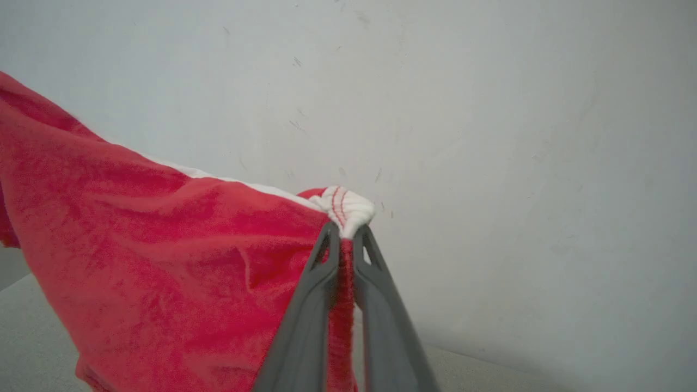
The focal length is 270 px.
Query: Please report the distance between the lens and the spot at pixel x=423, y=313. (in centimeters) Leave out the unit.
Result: 54.0
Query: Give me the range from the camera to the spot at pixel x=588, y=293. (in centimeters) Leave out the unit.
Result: 40.0
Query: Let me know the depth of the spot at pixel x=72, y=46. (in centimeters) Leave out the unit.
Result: 52.5
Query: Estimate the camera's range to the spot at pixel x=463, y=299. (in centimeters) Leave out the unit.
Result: 49.0
